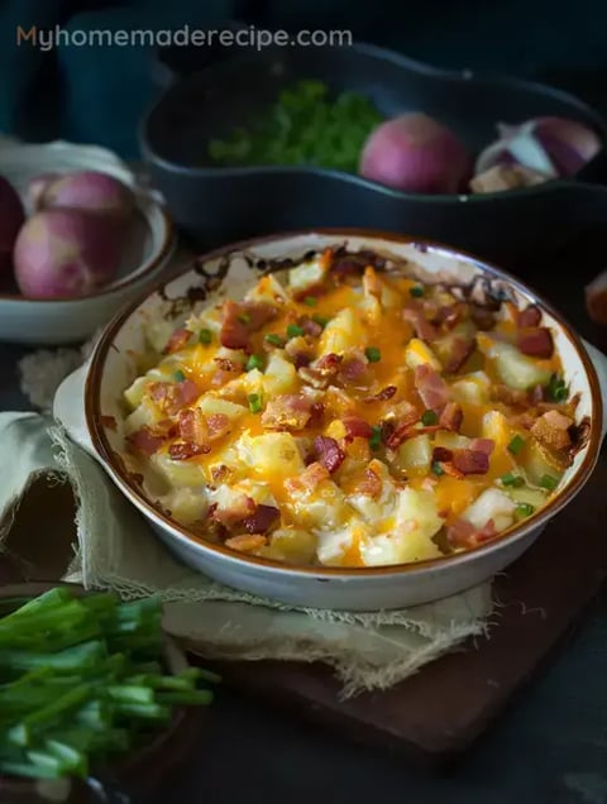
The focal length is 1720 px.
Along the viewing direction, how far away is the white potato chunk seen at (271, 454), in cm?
60.4 cm
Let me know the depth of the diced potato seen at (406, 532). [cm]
57.7 cm
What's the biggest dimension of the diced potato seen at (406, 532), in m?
0.029 m
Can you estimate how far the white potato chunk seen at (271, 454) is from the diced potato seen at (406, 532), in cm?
5.9 cm
